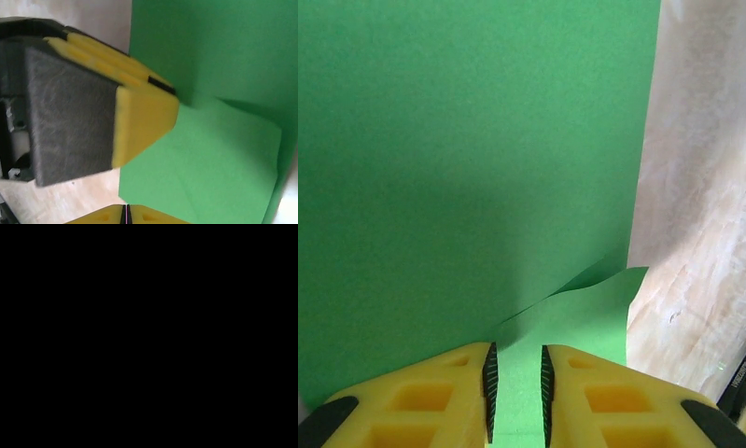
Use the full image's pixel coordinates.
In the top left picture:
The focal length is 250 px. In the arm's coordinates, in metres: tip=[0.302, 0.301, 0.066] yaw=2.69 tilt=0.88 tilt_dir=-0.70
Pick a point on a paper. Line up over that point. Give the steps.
Paper: pixel (227, 50)
Where the gripper would land: (205, 173)
Gap right in the picture ≈ 0.006 m
Gap up in the picture ≈ 0.061 m
Picture right, in the arm's axes = (cos(yaw), sin(yaw)) = (cos(2.69), sin(2.69)) = (-0.900, 0.436)
Picture up, in the arm's axes = (-sin(yaw), cos(yaw)) = (-0.436, -0.900)
Move = gap right × picture right + gap up × picture up = 0.006 × (-0.900, 0.436) + 0.061 × (-0.436, -0.900) = (-0.032, -0.052) m
New position = tip + move = (0.302, 0.301) + (-0.032, -0.052) = (0.270, 0.249) m
Distance to move = √((-0.032)² + (-0.052)²) = 0.061 m
Lined up to begin with (within 0.02 m)? 0.061 ≥ 0.02, so no
